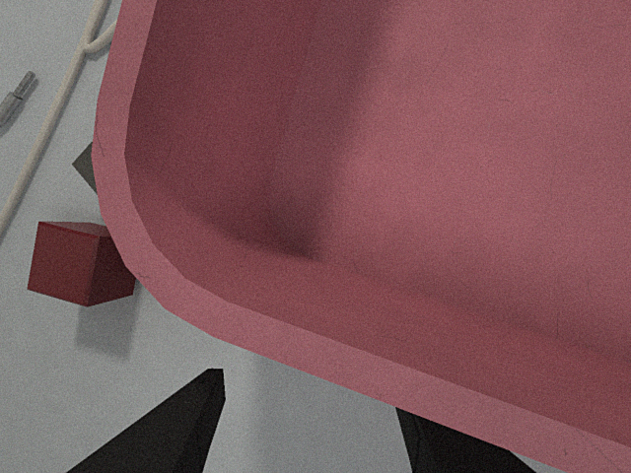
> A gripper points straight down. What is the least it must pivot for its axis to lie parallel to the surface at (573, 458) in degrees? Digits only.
90
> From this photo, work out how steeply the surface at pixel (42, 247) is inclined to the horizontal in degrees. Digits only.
0
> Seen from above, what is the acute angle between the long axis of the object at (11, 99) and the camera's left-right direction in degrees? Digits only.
47
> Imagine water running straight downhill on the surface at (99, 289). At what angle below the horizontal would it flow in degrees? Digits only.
90
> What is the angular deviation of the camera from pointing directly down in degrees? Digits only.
10
